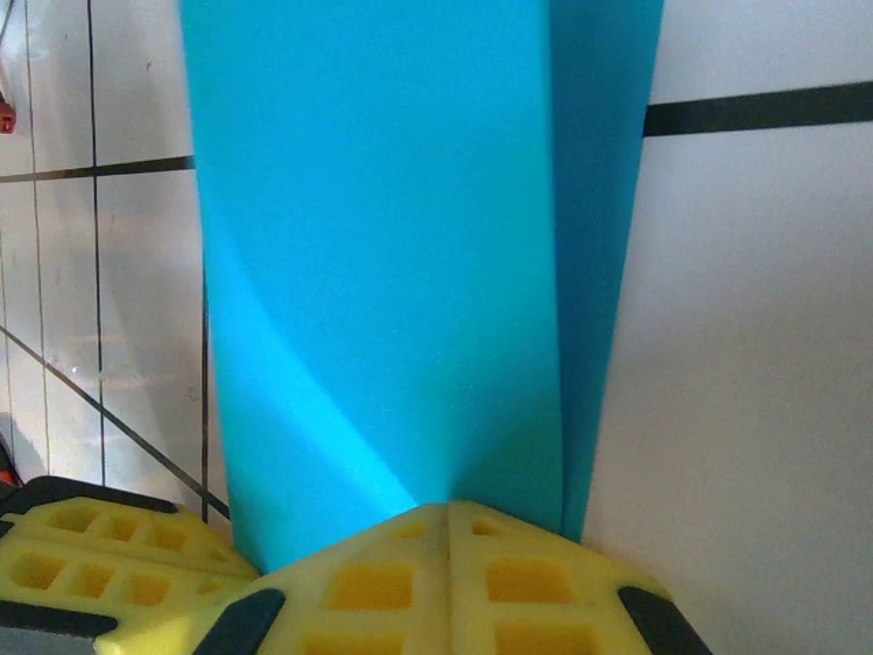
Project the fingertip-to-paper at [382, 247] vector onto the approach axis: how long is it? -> 0.022 metres
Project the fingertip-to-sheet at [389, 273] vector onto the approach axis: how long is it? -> 0.020 metres
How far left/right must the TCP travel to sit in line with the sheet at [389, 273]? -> 0.010 metres left
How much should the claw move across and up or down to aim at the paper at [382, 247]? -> 0.011 metres left, then 0.044 metres up
